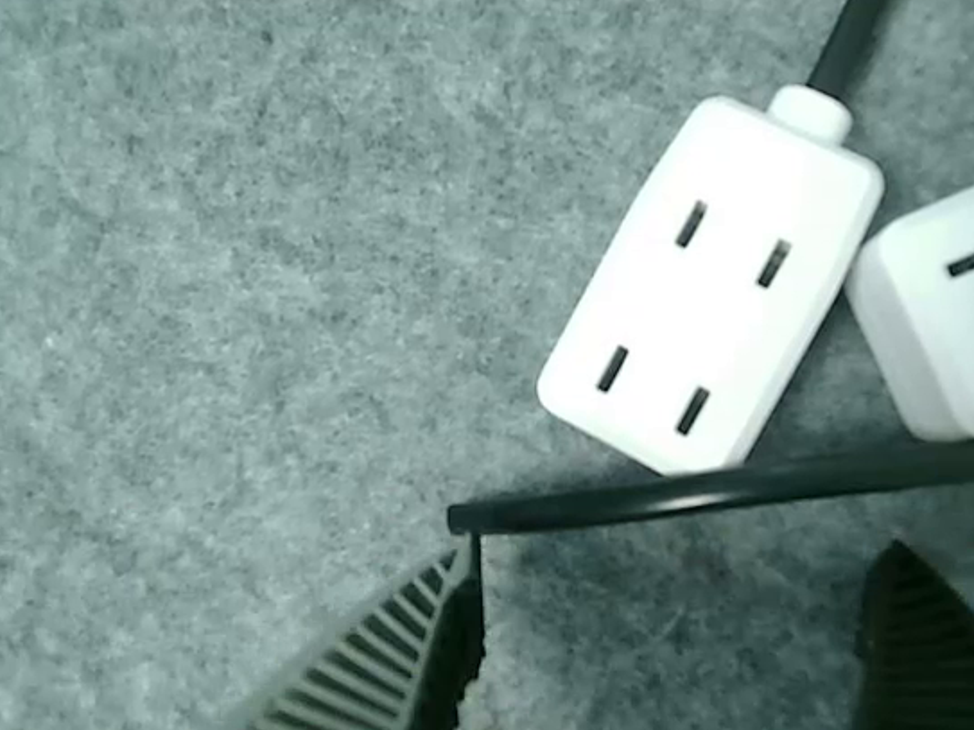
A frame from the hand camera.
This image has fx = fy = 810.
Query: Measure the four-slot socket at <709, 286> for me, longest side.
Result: 2.2 in
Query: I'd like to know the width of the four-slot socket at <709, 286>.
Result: 1.2 in
